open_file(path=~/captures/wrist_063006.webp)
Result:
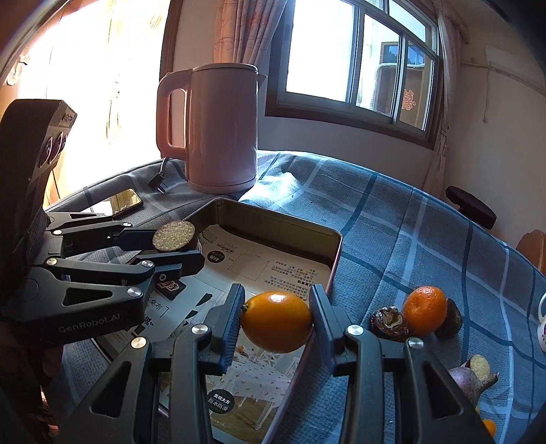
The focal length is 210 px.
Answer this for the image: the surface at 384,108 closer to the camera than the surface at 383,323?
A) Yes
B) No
B) No
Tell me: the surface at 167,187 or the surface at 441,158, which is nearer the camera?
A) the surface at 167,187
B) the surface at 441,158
A) the surface at 167,187
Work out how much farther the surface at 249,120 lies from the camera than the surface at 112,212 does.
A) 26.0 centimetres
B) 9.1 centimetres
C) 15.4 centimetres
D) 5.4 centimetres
D) 5.4 centimetres
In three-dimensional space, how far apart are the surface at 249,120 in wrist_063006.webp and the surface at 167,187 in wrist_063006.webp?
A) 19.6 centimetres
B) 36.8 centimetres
A) 19.6 centimetres
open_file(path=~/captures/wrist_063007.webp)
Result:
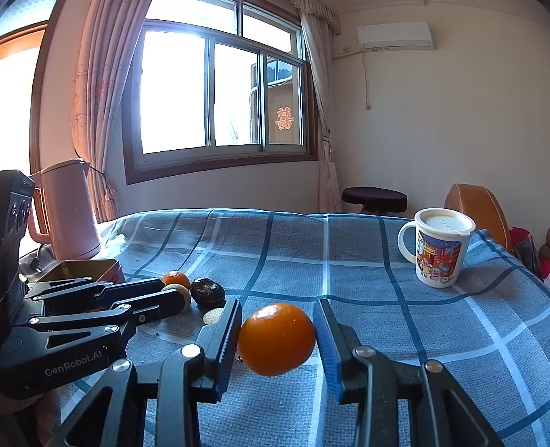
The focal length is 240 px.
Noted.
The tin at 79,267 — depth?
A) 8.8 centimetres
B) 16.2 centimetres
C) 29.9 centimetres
C) 29.9 centimetres
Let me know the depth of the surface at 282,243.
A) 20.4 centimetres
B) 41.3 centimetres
B) 41.3 centimetres
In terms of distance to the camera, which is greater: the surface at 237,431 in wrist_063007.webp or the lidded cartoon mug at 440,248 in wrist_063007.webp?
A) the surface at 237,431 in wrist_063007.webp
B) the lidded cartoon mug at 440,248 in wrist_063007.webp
B) the lidded cartoon mug at 440,248 in wrist_063007.webp
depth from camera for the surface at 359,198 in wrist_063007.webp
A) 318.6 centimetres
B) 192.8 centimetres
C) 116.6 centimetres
B) 192.8 centimetres
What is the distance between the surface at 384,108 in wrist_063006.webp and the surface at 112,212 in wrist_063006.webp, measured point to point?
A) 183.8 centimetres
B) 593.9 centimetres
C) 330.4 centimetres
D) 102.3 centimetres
A) 183.8 centimetres
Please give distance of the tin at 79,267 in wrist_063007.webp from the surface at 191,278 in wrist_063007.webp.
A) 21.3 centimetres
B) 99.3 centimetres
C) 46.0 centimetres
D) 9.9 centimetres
A) 21.3 centimetres
